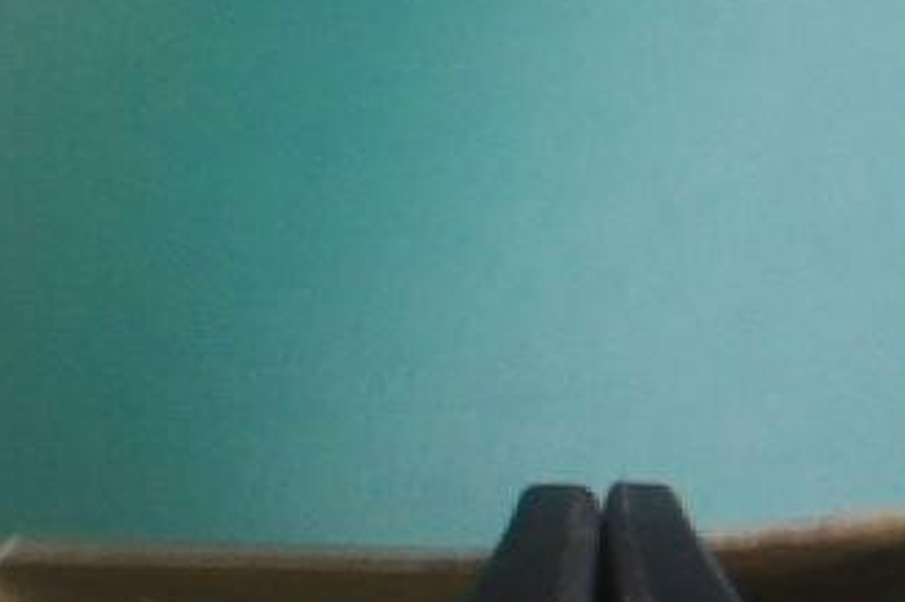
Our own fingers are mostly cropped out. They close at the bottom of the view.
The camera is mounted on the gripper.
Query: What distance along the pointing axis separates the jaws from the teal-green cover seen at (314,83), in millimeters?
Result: 246 millimeters in the pointing direction.
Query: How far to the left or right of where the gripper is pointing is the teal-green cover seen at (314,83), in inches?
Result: 2.9 inches left, more or less.
